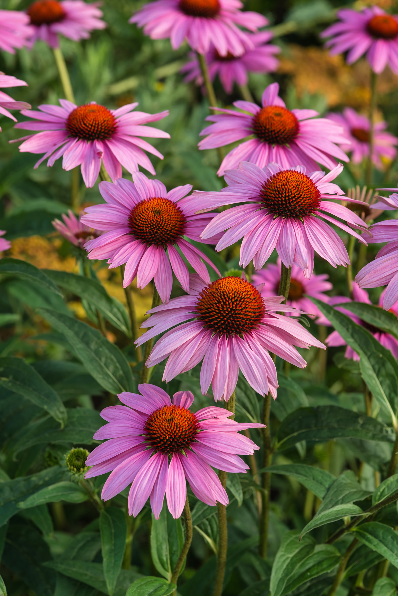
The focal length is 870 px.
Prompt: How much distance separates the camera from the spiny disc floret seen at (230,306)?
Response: About 41.3cm.

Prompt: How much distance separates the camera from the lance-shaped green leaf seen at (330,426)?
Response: About 49.8cm.

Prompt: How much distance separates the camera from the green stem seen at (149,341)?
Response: About 47.1cm.

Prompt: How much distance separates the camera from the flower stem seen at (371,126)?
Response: About 77.0cm.

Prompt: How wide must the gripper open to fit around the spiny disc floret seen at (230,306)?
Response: About 3.3cm.

